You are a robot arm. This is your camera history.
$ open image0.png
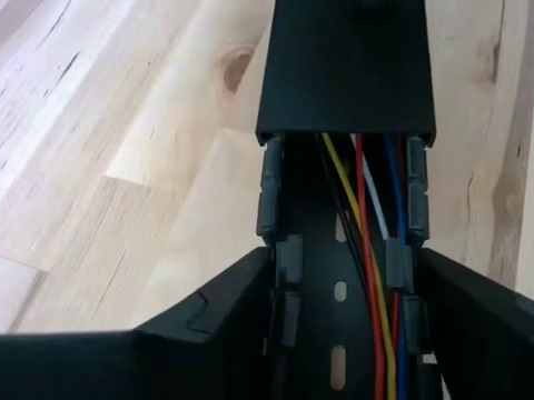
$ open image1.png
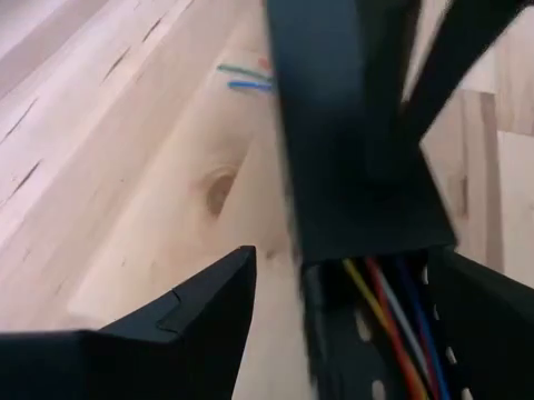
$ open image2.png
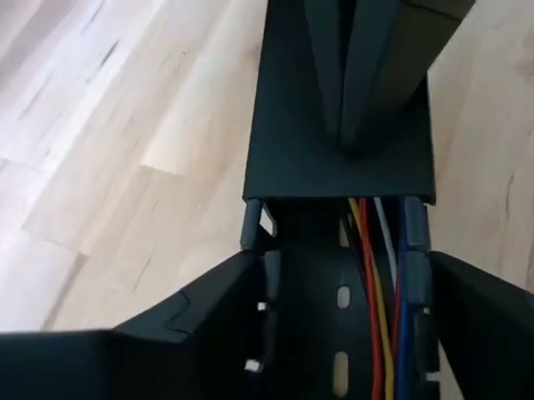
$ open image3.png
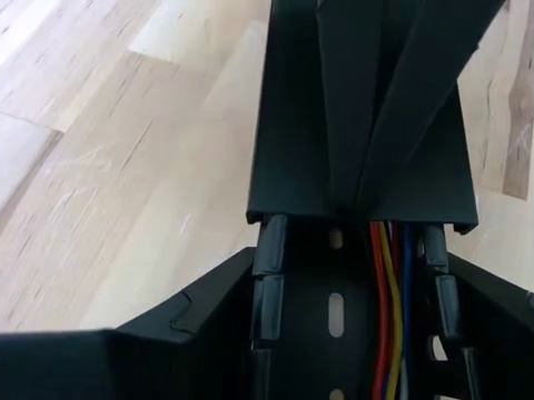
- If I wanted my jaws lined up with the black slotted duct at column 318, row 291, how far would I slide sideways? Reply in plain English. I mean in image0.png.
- Best guess: 9 mm to the left.
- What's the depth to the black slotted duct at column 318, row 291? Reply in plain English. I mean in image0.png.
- Depth: 101 mm.
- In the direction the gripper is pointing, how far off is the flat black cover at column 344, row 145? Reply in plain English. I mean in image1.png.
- Looks like 30 mm.
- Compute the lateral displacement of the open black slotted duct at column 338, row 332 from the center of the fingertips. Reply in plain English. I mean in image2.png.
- Something like 3 mm to the left.
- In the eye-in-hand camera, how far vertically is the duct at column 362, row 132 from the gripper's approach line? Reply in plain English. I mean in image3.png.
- Nudge it 44 mm up.
